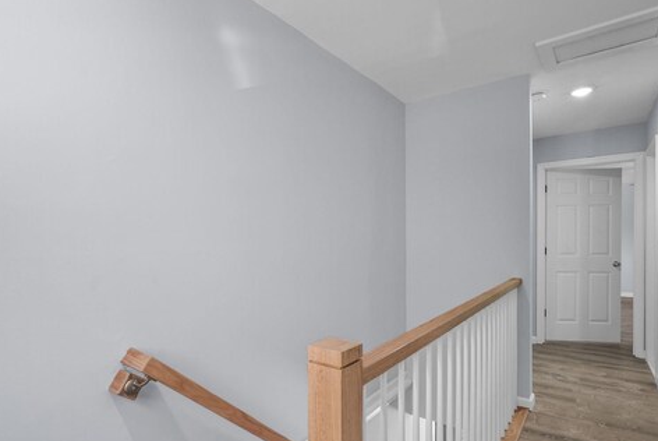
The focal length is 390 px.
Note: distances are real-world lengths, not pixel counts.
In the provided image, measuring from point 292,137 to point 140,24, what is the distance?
0.93 metres

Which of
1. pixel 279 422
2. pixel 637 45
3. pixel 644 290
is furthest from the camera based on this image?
pixel 644 290

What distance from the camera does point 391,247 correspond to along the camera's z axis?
125 inches

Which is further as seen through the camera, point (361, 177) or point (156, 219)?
point (361, 177)

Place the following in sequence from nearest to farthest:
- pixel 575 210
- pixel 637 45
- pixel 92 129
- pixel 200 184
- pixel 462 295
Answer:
pixel 92 129 < pixel 200 184 < pixel 637 45 < pixel 462 295 < pixel 575 210

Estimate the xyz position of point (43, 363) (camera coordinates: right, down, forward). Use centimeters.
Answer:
(-91, 46, 117)

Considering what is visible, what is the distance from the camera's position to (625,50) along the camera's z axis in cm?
260

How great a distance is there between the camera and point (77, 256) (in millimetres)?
1288

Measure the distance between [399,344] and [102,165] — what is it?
1.17 metres

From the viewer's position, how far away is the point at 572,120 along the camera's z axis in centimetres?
408

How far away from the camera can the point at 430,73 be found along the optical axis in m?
2.91

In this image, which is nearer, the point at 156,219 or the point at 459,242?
the point at 156,219

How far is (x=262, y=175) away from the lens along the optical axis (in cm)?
204

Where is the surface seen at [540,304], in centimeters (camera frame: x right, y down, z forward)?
(242, 99, 466)

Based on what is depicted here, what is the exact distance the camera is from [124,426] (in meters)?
1.34

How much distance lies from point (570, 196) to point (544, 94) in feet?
6.38

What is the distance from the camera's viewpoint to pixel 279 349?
207 cm

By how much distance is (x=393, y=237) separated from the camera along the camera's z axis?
3210 mm

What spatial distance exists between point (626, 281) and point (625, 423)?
6255 millimetres

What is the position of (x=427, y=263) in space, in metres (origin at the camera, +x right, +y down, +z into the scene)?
(0.80, 0.36, 3.28)

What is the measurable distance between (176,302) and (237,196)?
58 cm

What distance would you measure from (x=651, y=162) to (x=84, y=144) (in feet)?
15.1
